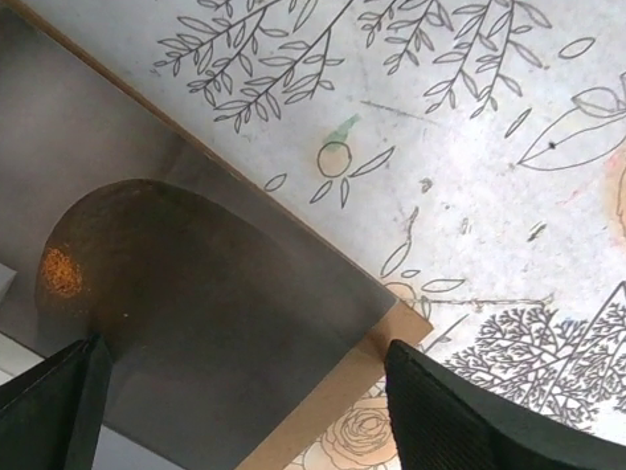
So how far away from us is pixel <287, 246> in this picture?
Maybe 14.1 cm.
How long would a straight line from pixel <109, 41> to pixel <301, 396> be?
My estimate is 10.2 cm.
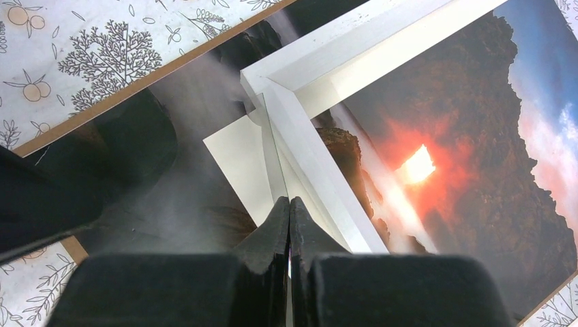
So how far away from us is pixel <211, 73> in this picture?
Maybe 19.5 cm.
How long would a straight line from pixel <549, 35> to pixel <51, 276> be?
My estimate is 40.5 cm.
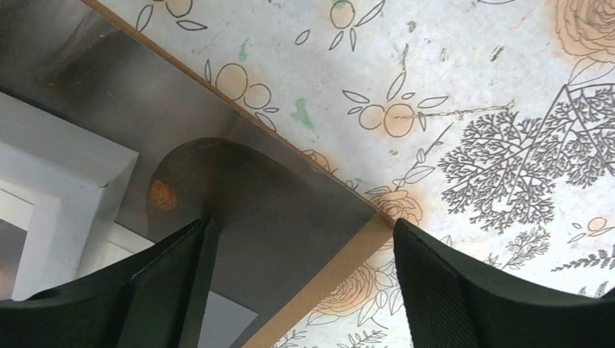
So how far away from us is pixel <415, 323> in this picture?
Maybe 11.6 cm.
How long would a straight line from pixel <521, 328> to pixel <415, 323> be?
My estimate is 6.2 cm.
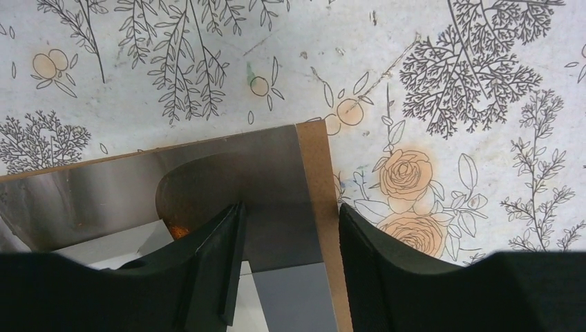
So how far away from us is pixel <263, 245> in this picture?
Maybe 16.1 cm.
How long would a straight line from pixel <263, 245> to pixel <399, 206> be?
My estimate is 7.5 cm.
